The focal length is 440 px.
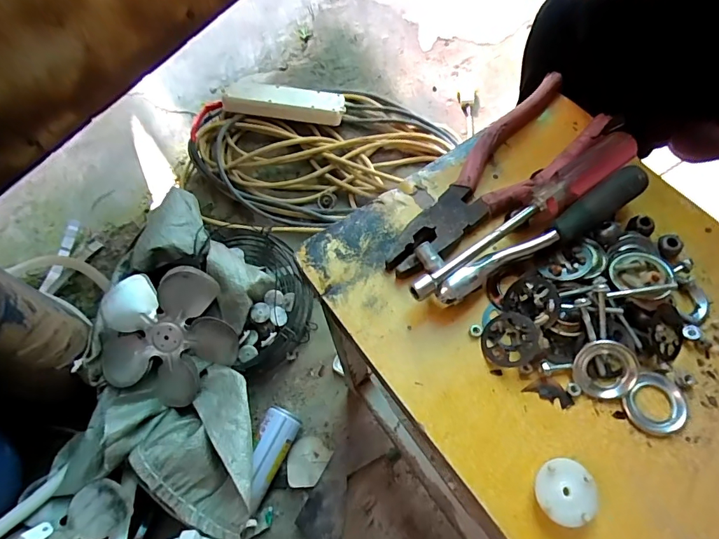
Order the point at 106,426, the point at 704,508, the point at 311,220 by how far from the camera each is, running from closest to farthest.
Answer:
1. the point at 704,508
2. the point at 106,426
3. the point at 311,220

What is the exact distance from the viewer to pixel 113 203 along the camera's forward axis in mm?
865

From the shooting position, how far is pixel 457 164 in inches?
12.32

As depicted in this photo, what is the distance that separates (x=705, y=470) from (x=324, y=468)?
490 mm

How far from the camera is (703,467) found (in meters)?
0.23

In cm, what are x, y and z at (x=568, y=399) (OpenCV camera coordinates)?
(11.5, 7.2, 24.4)

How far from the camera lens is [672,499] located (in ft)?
0.73

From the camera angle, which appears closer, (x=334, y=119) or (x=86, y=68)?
(x=86, y=68)

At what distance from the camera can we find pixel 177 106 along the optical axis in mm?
938

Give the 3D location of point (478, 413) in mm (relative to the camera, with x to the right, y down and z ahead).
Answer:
(66, 80, 245)

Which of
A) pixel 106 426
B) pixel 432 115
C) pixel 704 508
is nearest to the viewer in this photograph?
pixel 704 508

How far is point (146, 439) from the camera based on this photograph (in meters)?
0.58

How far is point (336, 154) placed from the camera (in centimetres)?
82.8

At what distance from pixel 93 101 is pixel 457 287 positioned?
2.313ft

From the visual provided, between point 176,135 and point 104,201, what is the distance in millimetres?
194

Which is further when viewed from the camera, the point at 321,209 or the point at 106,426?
the point at 321,209

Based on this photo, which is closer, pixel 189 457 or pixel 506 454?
pixel 506 454

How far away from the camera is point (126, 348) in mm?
605

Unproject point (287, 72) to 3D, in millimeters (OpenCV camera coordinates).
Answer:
(-153, -418, 936)

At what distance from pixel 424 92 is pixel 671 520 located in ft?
2.84

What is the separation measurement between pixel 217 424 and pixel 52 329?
232 millimetres

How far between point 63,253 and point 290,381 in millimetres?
493

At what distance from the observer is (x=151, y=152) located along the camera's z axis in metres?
0.91
